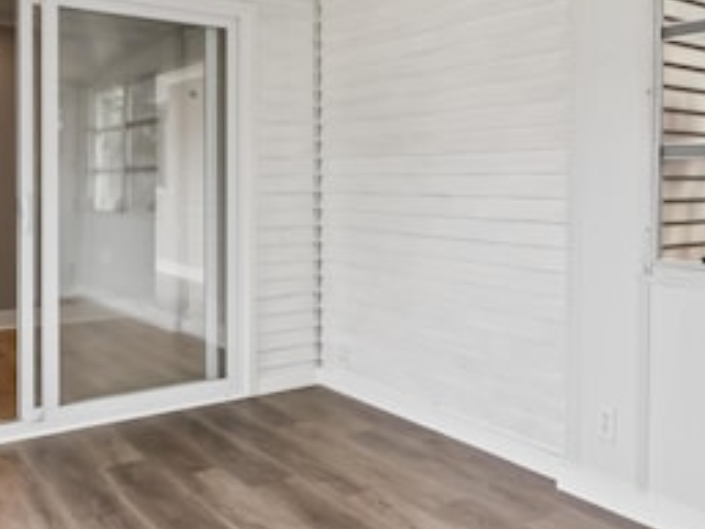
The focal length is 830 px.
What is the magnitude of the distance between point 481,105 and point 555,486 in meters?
1.82

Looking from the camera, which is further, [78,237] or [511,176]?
[78,237]

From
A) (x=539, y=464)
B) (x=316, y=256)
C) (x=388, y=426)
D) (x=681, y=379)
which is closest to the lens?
(x=681, y=379)

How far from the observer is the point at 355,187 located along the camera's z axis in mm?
5063

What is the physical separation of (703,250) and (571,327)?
2.33ft

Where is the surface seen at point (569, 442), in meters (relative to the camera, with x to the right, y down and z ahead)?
(0.94, 0.76, 3.51)

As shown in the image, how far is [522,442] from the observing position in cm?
387

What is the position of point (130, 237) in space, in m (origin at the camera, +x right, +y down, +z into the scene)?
(-1.18, -0.17, 4.96)

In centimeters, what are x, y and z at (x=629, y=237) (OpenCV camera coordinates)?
(110, -11, 316)

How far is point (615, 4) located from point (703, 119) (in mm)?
600

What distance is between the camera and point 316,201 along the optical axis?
5.39 meters

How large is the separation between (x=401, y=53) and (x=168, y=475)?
7.87 ft

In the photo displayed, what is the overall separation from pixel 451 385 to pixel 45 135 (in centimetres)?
245

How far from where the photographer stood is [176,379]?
17.0 ft

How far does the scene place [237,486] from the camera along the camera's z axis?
12.7 feet

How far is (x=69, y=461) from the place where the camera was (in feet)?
14.2

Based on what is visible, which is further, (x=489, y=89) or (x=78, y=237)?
(x=78, y=237)

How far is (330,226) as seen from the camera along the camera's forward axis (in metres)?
5.33

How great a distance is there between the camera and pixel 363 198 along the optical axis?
197 inches

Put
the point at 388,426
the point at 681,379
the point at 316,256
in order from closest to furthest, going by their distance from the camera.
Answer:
1. the point at 681,379
2. the point at 388,426
3. the point at 316,256

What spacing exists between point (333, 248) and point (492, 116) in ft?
5.60

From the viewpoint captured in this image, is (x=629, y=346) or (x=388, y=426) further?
(x=388, y=426)

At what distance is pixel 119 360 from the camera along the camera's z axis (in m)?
5.03
